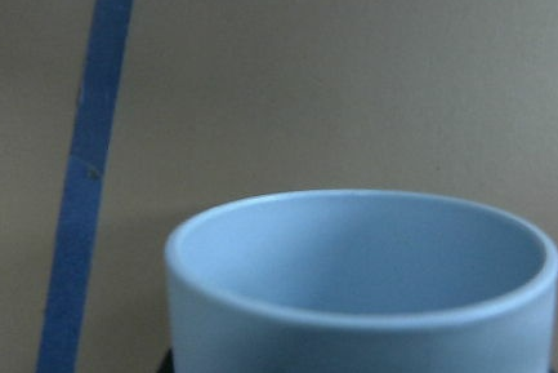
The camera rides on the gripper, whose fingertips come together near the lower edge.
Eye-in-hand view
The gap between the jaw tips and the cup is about 5.6 centimetres.
